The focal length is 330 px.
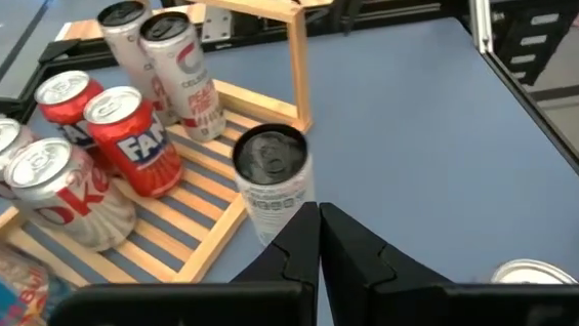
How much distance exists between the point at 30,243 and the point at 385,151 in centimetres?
42.2

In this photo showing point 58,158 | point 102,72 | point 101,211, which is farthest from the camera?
point 102,72

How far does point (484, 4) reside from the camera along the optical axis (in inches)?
20.24

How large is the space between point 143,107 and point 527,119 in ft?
1.49

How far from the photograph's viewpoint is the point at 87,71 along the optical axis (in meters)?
0.56

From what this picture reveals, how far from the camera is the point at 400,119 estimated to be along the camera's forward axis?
0.44 metres

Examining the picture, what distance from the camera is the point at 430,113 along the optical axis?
0.44 meters

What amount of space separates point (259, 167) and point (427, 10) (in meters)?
0.51

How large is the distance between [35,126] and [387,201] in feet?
1.67

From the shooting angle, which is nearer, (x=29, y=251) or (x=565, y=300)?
(x=565, y=300)

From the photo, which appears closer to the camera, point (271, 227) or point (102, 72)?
point (271, 227)

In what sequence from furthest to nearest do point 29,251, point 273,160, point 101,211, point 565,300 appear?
point 29,251 > point 101,211 > point 273,160 > point 565,300

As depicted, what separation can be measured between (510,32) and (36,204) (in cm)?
76.9

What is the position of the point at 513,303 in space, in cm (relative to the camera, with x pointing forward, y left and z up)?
(3.5, -2.4, -1.5)

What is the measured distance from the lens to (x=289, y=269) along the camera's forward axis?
6.3cm

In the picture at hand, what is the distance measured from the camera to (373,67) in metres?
0.51

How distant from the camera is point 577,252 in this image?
0.32 m

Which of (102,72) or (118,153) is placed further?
(102,72)

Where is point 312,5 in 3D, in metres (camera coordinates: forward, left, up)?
(0.595, -0.041, 0.285)

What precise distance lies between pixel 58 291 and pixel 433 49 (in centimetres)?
56.8

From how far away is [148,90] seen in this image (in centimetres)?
39.0

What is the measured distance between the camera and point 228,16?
570 millimetres

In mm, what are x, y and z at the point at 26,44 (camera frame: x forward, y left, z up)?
(2111, 1714, 770)
